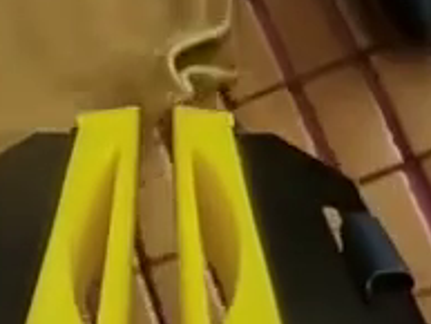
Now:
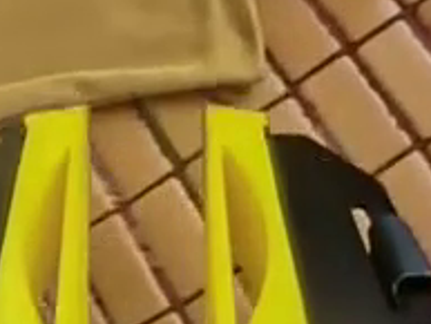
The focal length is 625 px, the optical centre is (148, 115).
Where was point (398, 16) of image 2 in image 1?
[400, 166]
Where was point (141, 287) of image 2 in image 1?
out of view
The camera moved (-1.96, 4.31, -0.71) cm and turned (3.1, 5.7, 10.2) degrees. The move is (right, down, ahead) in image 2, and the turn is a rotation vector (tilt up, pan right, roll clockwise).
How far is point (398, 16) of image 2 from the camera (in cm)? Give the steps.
In image 1: (400, 166)
Lens distortion: too large to triangulate
Depth by eye ≈ 18.2 cm
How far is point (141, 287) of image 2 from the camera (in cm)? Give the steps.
In image 1: out of view, so can't triangulate
Depth by eye ≈ 18.8 cm
